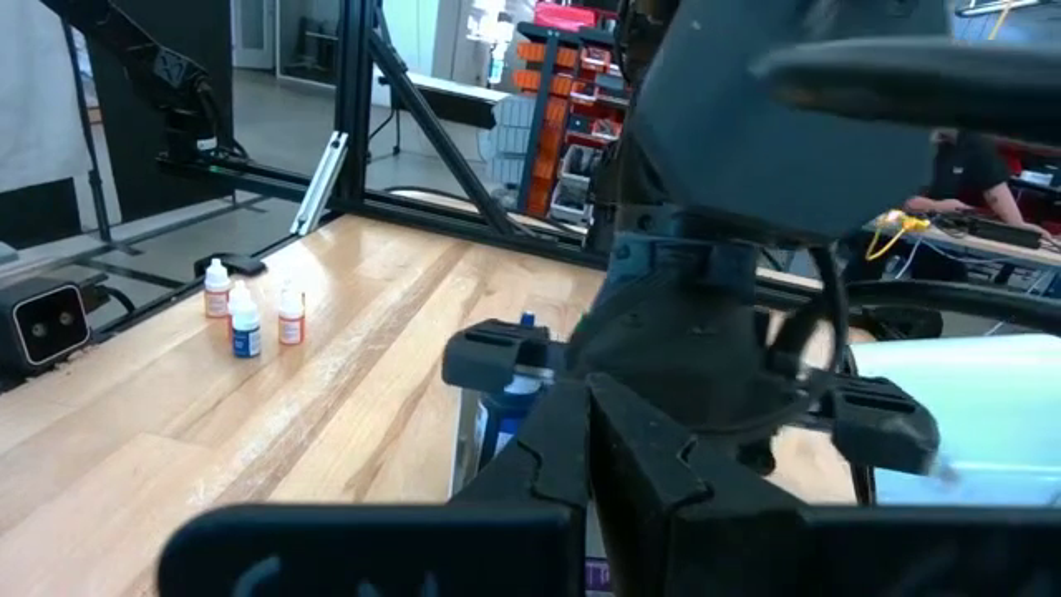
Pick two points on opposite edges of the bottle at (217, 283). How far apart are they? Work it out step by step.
Physical span ≈ 4.8 cm
Edge pixels: (217, 259), (217, 317)
Span in pixels = 317 − 259 = 58 px
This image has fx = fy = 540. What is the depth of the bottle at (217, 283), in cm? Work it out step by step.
Distance from the camera = focal length × physical span ÷ span in pixels = 540 × 4.8 ÷ 58 = 44.7 cm
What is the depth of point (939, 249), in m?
2.29
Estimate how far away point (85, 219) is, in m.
2.22
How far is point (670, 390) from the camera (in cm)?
15.3
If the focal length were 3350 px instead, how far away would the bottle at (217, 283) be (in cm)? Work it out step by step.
Distance from the camera = focal length × physical span ÷ span in pixels = 3350 × 4.8 ÷ 58 = 277.2 cm
